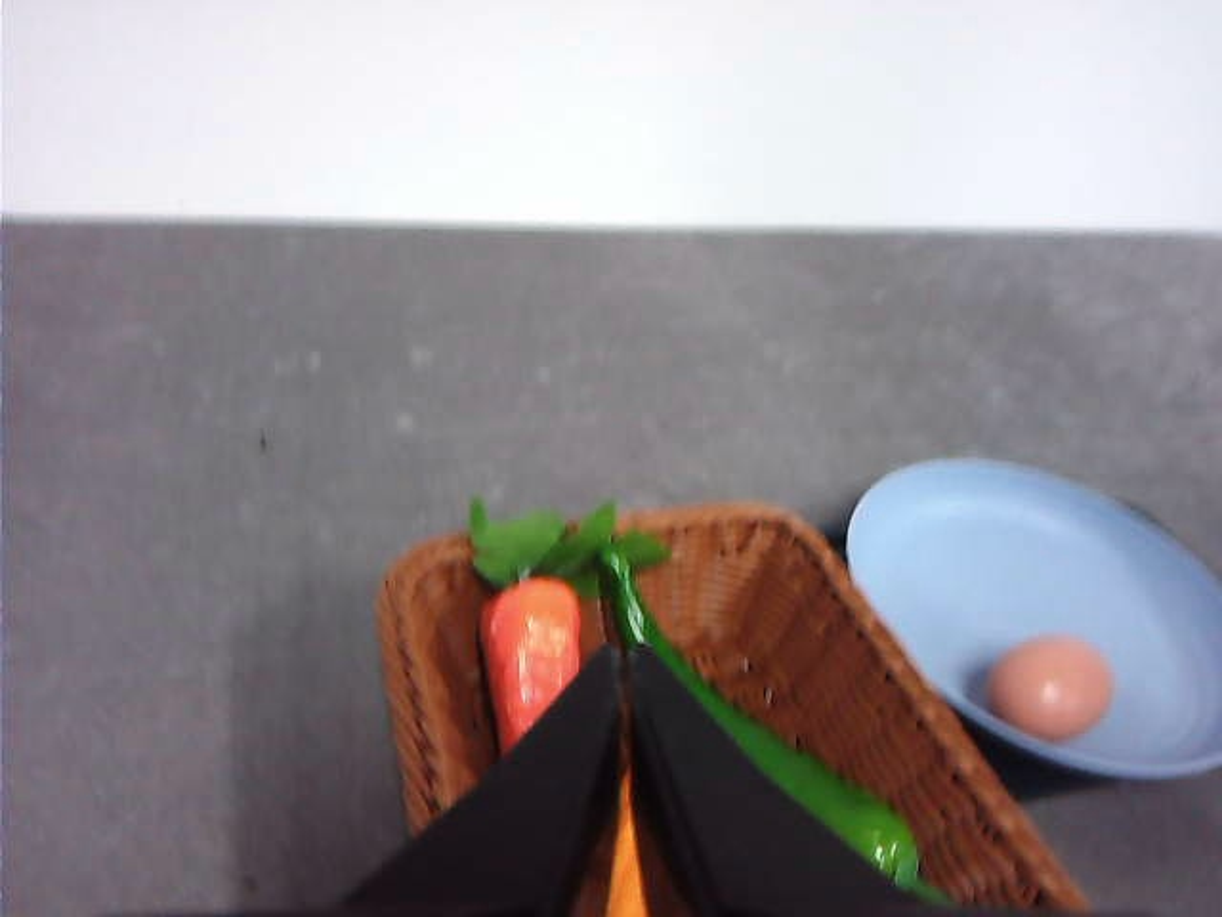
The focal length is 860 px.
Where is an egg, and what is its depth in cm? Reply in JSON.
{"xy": [1051, 686], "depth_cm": 38.0}
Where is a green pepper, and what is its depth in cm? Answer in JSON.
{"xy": [860, 820], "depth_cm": 30.9}
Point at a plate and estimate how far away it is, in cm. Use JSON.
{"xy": [978, 554], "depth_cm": 49.5}
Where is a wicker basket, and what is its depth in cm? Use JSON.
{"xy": [753, 593], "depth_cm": 40.9}
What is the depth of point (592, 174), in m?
0.768
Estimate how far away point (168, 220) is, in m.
0.682
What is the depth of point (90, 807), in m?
0.319
